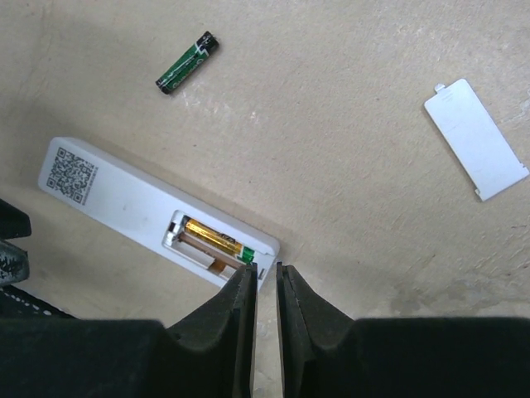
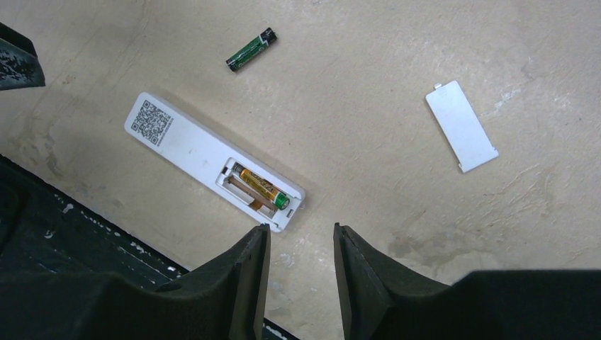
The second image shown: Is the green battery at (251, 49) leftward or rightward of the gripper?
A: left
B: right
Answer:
A
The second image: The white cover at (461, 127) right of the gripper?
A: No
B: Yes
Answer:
B
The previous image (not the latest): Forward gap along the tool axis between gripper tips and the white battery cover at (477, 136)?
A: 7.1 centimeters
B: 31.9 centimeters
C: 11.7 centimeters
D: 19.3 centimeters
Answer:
A
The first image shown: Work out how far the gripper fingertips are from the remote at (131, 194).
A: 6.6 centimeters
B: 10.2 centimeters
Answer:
B
